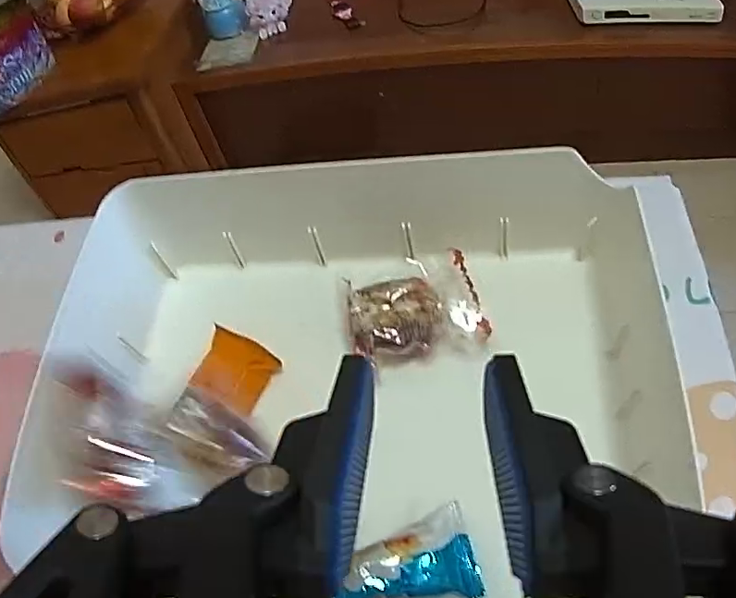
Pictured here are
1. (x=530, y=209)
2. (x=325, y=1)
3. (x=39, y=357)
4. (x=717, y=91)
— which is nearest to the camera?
(x=530, y=209)

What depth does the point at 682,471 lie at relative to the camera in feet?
0.642

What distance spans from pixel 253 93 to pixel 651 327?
104.8cm

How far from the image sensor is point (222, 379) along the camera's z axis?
0.327 m

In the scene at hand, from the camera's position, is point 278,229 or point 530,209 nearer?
point 530,209

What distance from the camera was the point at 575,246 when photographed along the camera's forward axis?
0.338m

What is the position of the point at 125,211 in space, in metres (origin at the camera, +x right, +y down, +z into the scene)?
(-0.157, -0.052, 0.338)

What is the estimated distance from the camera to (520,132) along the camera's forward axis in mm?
1150

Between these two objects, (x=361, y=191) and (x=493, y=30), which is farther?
(x=493, y=30)

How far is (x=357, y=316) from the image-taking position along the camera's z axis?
0.321m

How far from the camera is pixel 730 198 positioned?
1.109 metres

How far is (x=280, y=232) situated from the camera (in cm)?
35.8

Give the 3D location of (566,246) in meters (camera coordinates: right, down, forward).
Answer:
(0.124, -0.032, 0.340)

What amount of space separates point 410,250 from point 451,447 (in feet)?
0.419

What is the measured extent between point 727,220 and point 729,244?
68mm

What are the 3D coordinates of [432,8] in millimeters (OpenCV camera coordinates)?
(126, -603, 1064)

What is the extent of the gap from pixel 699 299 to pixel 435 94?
2.861 feet

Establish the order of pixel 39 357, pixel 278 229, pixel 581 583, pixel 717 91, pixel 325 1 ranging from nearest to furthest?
1. pixel 581 583
2. pixel 278 229
3. pixel 39 357
4. pixel 717 91
5. pixel 325 1

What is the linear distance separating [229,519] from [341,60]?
1068 mm

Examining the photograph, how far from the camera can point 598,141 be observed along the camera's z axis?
1152 millimetres

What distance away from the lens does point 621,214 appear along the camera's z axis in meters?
0.277

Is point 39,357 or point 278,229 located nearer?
point 278,229

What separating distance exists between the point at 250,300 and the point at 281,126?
91.0cm
